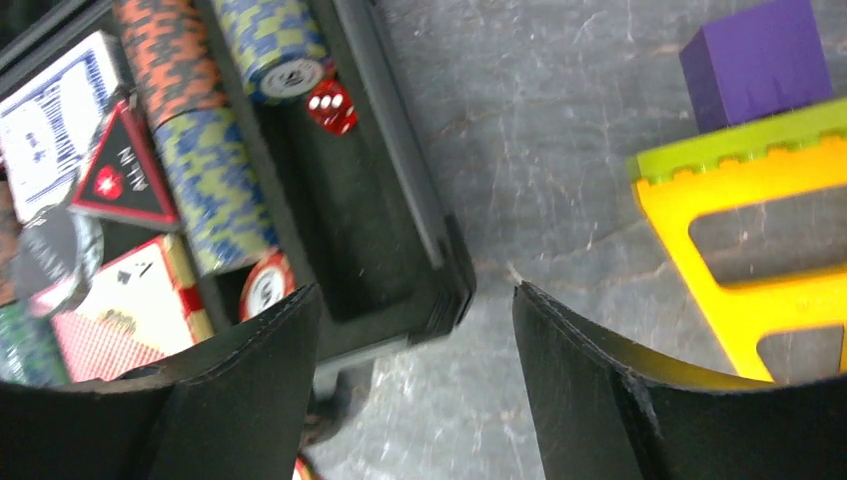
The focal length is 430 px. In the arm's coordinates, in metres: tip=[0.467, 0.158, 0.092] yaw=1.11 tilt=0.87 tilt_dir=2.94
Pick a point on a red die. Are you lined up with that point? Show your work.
Red die: pixel (331, 109)
Spot straight below the gripper: (433, 281)
Error right in the image ≈ -0.048 m
Error up in the image ≈ 0.071 m
Image right, in the arm's axes = (cos(yaw), sin(yaw)) = (cos(1.11), sin(1.11)) = (0.445, 0.896)
Image up, in the arm's axes = (-sin(yaw), cos(yaw)) = (-0.896, 0.445)
Move = error right × image right + error up × image up = -0.048 × (0.445, 0.896) + 0.071 × (-0.896, 0.445) = (-0.085, -0.011) m
New position = tip + move = (0.467, 0.158) + (-0.085, -0.011) = (0.382, 0.147) m
Length of the move = √((-0.085)² + (-0.011)²) = 0.086 m
Lined up (within 0.02 m)? 0.086 ≥ 0.02, so no
